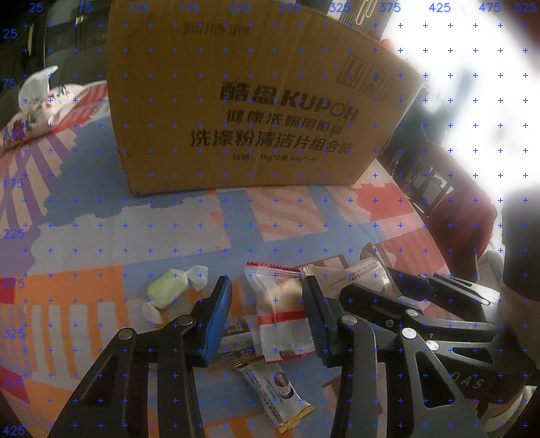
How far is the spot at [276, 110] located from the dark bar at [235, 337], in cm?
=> Approximately 13.6 centimeters
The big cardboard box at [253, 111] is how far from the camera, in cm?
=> Approximately 11.4 centimeters
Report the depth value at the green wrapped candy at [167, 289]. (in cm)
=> Approximately 10.8 centimeters
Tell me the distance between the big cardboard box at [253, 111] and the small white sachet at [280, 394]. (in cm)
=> Approximately 16.7 centimeters
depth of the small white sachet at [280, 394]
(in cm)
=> Approximately 8.7 centimeters
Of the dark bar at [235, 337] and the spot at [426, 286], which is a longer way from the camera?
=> The spot at [426, 286]
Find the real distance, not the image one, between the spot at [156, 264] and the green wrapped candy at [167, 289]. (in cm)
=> Approximately 2.4 centimeters
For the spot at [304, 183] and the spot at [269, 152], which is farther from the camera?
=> The spot at [304, 183]
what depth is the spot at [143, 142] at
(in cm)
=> Approximately 10.6 centimeters
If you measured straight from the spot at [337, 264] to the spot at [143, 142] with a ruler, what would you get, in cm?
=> Approximately 16.8 centimeters
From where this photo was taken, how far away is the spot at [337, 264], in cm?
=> Approximately 15.9 centimeters
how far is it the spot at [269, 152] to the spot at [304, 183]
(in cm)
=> Approximately 6.0 centimeters
